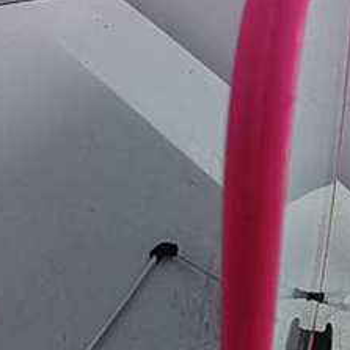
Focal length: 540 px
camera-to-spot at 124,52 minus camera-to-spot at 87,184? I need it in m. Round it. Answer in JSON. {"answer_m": 0.21}
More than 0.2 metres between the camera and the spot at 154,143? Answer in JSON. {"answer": true}
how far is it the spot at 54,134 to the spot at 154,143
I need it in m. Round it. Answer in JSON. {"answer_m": 0.11}
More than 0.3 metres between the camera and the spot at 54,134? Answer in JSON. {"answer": true}
